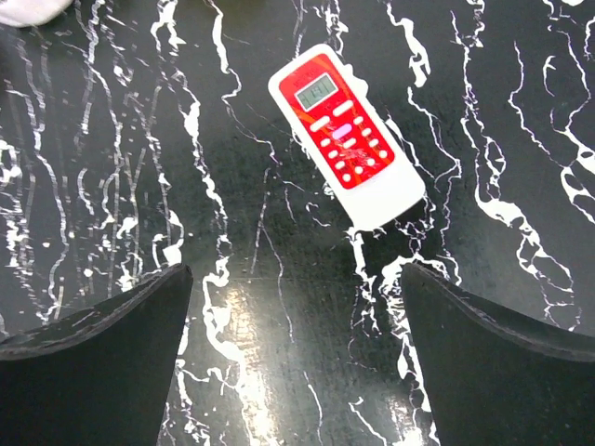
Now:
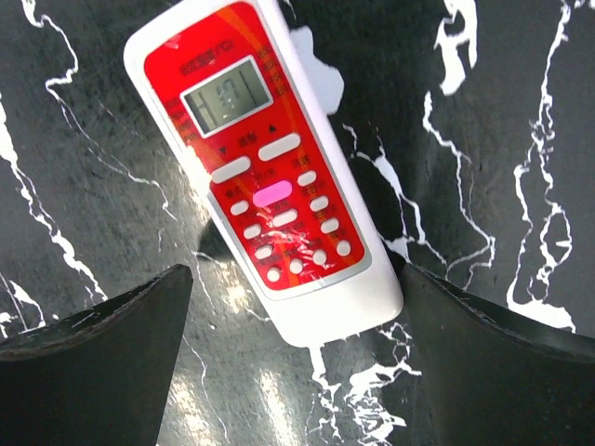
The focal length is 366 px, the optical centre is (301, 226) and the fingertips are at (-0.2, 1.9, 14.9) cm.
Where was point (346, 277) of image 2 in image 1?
[387, 171]
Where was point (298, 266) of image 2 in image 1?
[360, 169]
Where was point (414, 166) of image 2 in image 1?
[407, 122]
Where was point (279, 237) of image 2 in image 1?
[347, 155]
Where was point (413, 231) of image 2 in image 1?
[411, 159]
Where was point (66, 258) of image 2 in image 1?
[208, 192]
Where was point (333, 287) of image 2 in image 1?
[380, 179]
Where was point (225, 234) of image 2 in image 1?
[317, 158]
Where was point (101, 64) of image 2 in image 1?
[252, 87]
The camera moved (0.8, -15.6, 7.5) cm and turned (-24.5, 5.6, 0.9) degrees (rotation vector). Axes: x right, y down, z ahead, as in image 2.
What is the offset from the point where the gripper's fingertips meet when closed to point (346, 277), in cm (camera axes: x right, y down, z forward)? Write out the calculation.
Same point in image 1: (387, 171)
Lens distortion: small
With the camera's turn undone = (387, 171) rotated by (24.5, -5.6, -0.9) degrees = (359, -10)
Shift in y = -10 − 277 = -287 px
Pixels from centre = -10 − 226 = -236 px
Depth = (focal length × move down − pixels from centre × move ahead) ÷ shift = (366 × (-15.6) − (-236) × 7.5) ÷ (-287) = (-5709.6 − (-1770)) ÷ (-287) = -3939.6 ÷ (-287) = 13.7 cm
Right of the camera = (x − centre x) × depth ÷ focal length = (346 − 301) × 13.7 ÷ 366 = 1.7 cm
Down from the camera = (y − centre y) × depth ÷ focal length = (277 − 226) × 13.7 ÷ 366 = 1.9 cm
From the fingertips = (right, down, depth) − fingertips = (1.7, 1.9, 13.7) − (-0.2, 1.9, 14.9) = (1.9, 0.0, -1.2) cm
Between the fingers? yes
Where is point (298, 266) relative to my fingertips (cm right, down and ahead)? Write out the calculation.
Same point in image 1: (360, 169)
Lens distortion: small
With the camera's turn undone = (360, 169) rotated by (24.5, -5.6, -0.9) degrees = (328, -14)
Shift in y = -14 − 266 = -280 px
Pixels from centre = -14 − 226 = -240 px
Depth = (focal length × move down − pixels from centre × move ahead) ÷ shift = (366 × (-15.6) − (-240) × 7.5) ÷ (-280) = (-5709.6 − (-1800)) ÷ (-280) = -3909.6 ÷ (-280) = 14.0 cm
Right of the camera = (x − centre x) × depth ÷ focal length = (298 − 301) × 14.0 ÷ 366 = -0.1 cm
Down from the camera = (y − centre y) × depth ÷ focal length = (266 − 226) × 14.0 ÷ 366 = 1.5 cm
From the fingertips = (right, down, depth) − fingertips = (-0.1, 1.5, 14.0) − (-0.2, 1.9, 14.9) = (0.1, -0.4, -0.9) cm
Between the fingers? yes
